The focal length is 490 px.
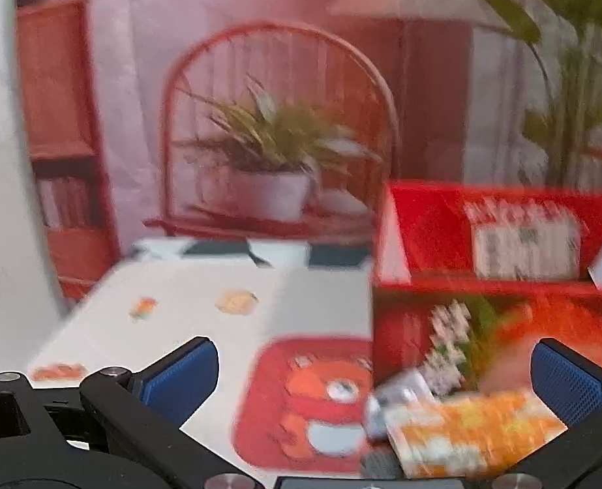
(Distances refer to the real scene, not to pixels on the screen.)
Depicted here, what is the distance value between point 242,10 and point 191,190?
322mm

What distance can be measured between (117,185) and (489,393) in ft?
2.441

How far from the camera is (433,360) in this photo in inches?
14.17

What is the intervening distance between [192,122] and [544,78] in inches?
22.62

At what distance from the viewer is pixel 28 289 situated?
1.066 m

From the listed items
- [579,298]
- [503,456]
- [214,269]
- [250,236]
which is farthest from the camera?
[250,236]

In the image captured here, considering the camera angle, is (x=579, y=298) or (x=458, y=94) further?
(x=458, y=94)

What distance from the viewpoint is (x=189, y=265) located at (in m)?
0.657

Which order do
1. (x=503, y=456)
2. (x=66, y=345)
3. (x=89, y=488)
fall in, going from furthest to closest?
(x=66, y=345), (x=503, y=456), (x=89, y=488)

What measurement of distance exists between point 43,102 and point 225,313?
0.595 meters

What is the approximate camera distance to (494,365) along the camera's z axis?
1.146ft

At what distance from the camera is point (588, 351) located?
1.069ft

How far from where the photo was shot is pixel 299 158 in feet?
2.570

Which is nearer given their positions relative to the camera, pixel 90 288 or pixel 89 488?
pixel 89 488

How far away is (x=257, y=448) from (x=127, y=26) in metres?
0.687

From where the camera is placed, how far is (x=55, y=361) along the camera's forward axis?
18.59 inches

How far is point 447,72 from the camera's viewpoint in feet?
2.233

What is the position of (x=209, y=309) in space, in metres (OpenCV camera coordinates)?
(-0.107, 0.075, 0.557)

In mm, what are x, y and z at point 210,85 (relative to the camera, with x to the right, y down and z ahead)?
(-152, -255, 753)

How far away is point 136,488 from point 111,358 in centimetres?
46.1

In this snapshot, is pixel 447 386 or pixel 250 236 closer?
pixel 447 386

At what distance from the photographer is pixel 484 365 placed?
0.351 metres

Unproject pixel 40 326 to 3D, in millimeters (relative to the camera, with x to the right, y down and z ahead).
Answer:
(-668, 211, 1098)
